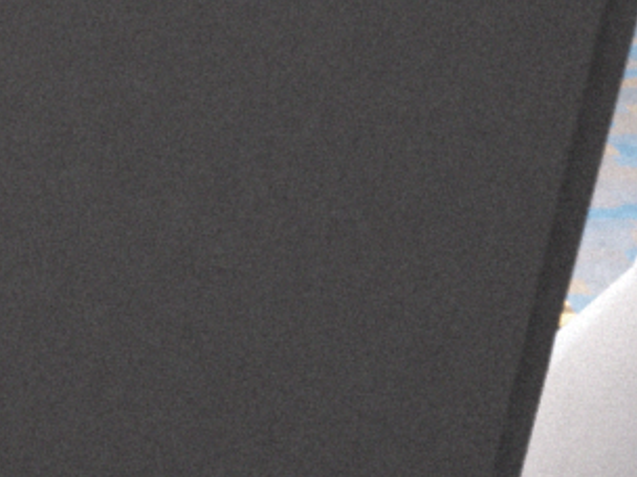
what depth is the surface at <524, 222> at
Use m. 0.279
How far off is the surface at <244, 398> from whoever took this picture (m)? 0.310
Estimate the distance from the camera to the surface at <526, 302>. Use m. 0.289
please estimate depth for the surface at <95, 268>
Use m. 0.294
What distance separates the surface at <524, 222> from the surface at <242, 406> (m)? 0.085
